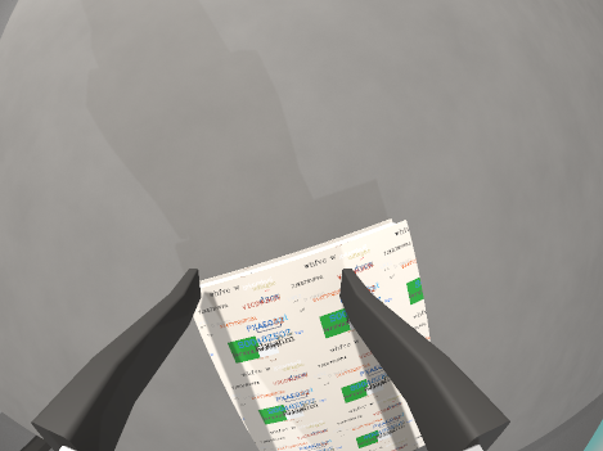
### Please tell me the depth of pixel <40, 202> as seen from the camera.
14.1 cm

### Length of the straight line joining pixel <583, 211> and the book @ <314, 348>?
30.3 cm

### Identify whichever of pixel <486, 294> and pixel <140, 40> lies farther from the camera.
pixel <486, 294>

### Measure how far pixel <486, 294> and pixel <140, 40> are from each other.
31.3 cm

